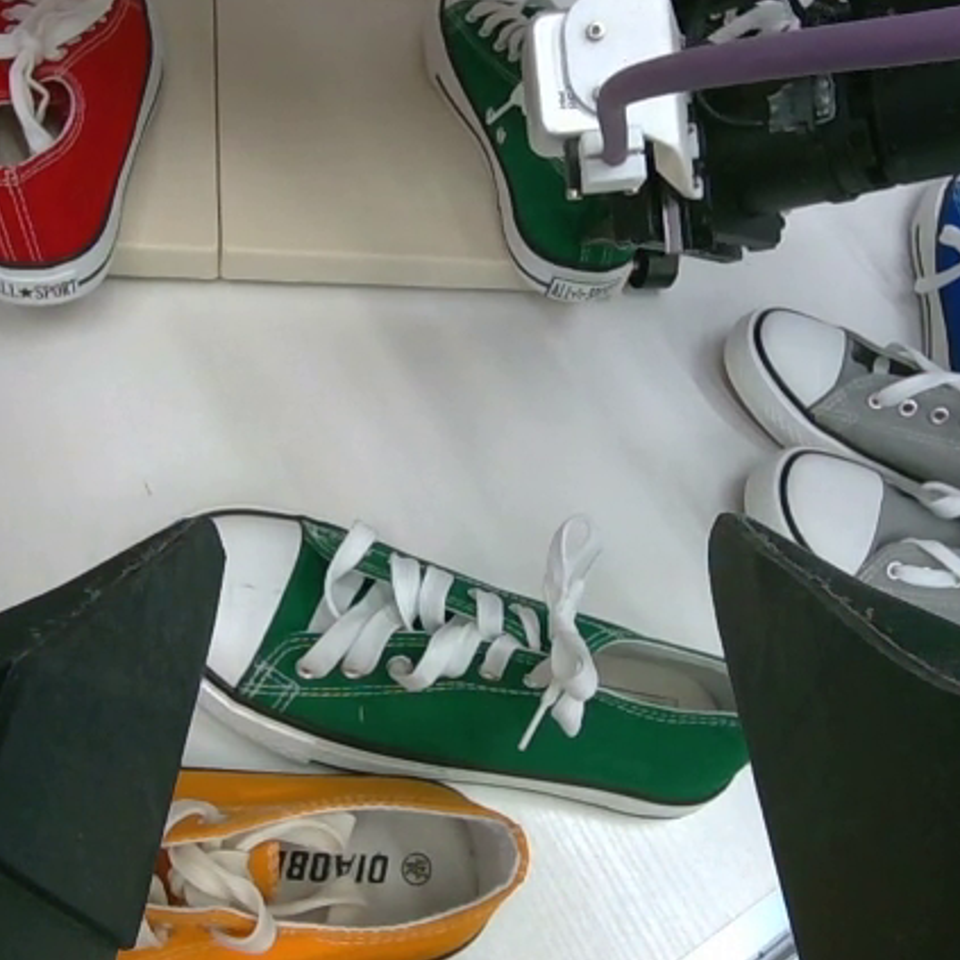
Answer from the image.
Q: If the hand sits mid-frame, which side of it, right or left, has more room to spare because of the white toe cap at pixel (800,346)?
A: Left
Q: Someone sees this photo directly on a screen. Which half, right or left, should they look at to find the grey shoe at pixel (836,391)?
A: Right
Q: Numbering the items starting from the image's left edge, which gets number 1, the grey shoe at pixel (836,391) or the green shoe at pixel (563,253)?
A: The green shoe
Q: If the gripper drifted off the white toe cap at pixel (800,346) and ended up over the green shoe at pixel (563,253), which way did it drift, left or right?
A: Left
